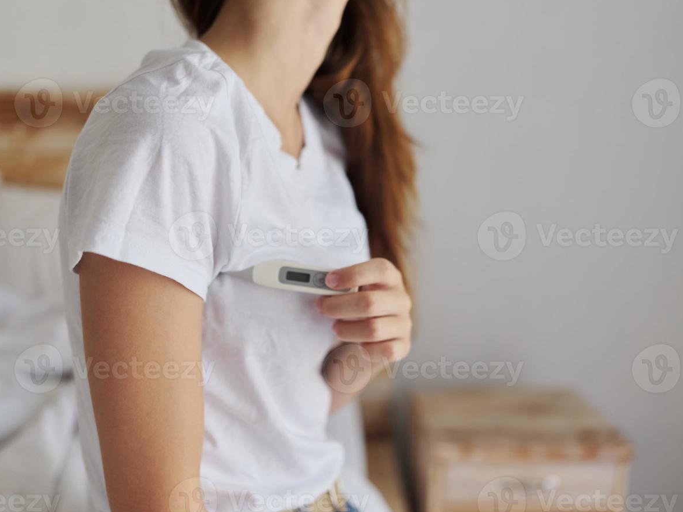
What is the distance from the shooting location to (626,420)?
1866mm

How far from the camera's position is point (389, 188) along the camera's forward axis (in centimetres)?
97

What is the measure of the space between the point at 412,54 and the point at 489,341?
0.86 metres

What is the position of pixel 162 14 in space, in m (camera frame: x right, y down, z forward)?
(-0.49, -0.66, 1.69)

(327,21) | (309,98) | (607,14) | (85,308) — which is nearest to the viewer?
(85,308)

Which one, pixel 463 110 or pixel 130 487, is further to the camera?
pixel 463 110

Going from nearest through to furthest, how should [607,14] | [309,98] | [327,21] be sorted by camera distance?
[327,21], [309,98], [607,14]

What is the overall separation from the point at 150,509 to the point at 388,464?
51.0 inches

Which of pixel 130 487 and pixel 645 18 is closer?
pixel 130 487

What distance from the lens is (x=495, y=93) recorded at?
171cm

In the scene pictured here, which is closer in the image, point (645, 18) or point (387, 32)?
point (387, 32)

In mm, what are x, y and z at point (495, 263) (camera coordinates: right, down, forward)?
(451, 23, 1809)

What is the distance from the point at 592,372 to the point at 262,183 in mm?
1550

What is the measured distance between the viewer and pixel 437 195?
5.86ft

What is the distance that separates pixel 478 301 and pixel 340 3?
1262 millimetres

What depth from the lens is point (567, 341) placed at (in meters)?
1.83

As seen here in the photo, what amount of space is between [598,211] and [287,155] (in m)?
1.31

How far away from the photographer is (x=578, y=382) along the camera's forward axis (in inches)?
73.0

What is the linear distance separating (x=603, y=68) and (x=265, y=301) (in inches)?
56.8

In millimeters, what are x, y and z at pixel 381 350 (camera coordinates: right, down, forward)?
(50, 117, 767)

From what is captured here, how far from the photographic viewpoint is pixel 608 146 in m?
1.72

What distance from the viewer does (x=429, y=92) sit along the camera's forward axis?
1.73 metres

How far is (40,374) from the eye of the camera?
120 cm
